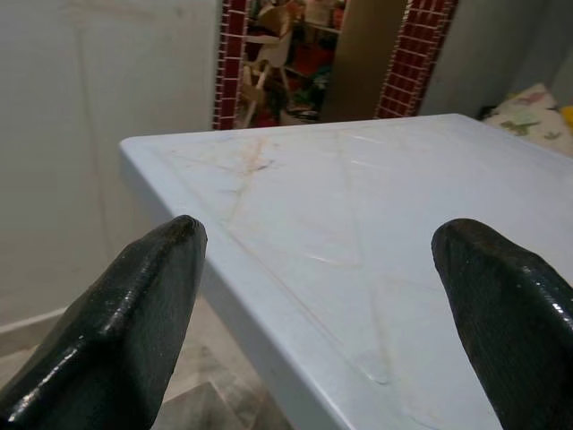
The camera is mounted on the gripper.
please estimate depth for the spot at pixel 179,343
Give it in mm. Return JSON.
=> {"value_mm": 83}
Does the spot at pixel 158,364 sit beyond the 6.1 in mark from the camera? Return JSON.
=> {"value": false}
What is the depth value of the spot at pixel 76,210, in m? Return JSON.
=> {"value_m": 0.886}
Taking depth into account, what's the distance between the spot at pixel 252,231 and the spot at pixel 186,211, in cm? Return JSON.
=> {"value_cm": 6.1}
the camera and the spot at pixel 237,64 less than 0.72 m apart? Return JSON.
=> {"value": false}
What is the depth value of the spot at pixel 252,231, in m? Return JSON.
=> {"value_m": 0.301}
